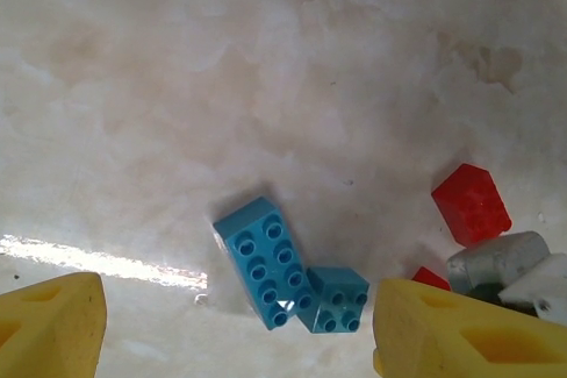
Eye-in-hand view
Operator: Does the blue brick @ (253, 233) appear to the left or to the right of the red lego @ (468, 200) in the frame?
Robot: left
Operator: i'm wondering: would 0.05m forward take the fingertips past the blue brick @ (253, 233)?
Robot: No.
